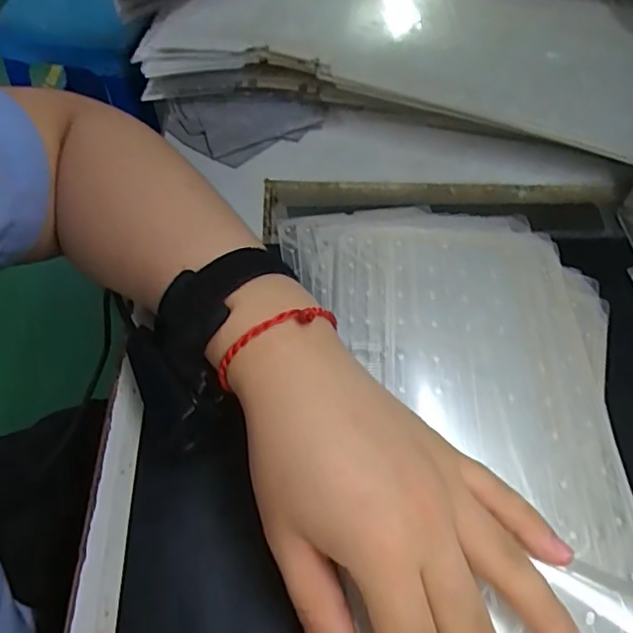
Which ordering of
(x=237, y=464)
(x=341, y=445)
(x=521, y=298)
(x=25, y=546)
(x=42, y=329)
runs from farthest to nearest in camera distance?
1. (x=42, y=329)
2. (x=25, y=546)
3. (x=521, y=298)
4. (x=237, y=464)
5. (x=341, y=445)

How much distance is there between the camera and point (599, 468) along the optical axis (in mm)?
286

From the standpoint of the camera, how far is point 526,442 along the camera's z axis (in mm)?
288

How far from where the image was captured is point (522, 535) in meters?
0.243

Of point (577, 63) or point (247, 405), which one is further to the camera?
point (577, 63)

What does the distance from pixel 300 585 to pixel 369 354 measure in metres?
0.123

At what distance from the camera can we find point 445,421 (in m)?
0.295

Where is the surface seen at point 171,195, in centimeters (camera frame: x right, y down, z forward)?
(-8.2, -6.8, 31.6)

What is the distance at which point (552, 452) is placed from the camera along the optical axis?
0.942 feet

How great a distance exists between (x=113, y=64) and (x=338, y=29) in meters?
0.692

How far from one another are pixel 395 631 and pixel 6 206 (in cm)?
26.9

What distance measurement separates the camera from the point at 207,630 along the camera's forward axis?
278mm

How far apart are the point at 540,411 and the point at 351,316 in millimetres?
110

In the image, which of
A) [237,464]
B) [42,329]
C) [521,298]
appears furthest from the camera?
[42,329]

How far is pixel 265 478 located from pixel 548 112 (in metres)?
0.355

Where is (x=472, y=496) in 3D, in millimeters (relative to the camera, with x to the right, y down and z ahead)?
(65, 75, 244)

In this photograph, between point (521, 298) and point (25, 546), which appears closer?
point (521, 298)

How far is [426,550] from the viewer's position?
221 millimetres

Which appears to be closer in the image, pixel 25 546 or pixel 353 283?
pixel 353 283

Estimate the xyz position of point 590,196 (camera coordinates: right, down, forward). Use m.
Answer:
(0.210, -0.092, 0.436)

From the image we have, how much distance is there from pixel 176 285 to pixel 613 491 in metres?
0.233

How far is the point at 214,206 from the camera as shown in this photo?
32.1 centimetres

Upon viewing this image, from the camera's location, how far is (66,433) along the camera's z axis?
0.544 meters
